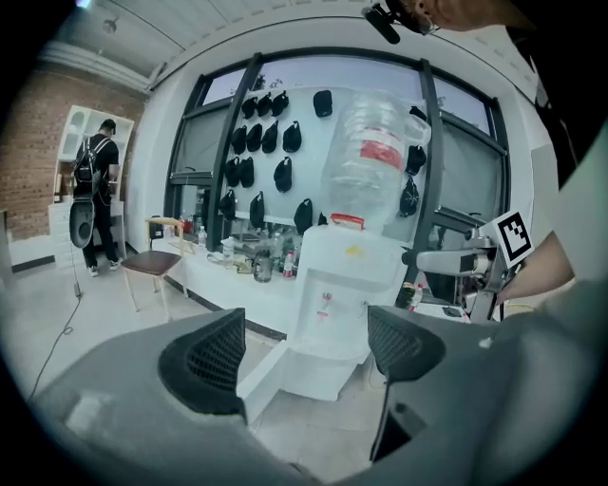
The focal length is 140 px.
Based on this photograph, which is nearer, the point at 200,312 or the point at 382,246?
the point at 382,246

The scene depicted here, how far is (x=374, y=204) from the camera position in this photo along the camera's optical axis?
381 millimetres

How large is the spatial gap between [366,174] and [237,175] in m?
1.116

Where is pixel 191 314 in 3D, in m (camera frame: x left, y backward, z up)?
(0.909, -0.878, -0.569)

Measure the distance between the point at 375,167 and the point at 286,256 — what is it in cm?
80.7

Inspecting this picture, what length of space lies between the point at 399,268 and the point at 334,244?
7.35 inches

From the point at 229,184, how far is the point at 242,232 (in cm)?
44.9

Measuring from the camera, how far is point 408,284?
0.856 m

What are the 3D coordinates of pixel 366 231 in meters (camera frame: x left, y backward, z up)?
(-0.178, -0.419, 0.034)

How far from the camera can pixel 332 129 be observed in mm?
918

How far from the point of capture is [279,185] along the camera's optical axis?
40.84 inches

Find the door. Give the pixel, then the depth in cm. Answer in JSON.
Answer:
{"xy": [261, 369], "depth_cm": 36.3}

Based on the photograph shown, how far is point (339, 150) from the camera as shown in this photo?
0.390 metres

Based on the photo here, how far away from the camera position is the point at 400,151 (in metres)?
0.351

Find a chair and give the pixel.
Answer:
(152, 267)

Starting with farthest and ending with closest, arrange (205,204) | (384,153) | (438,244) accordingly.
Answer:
(205,204) → (438,244) → (384,153)

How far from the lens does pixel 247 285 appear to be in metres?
0.872

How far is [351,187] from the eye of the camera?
0.380m

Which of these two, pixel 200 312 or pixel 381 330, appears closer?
pixel 381 330
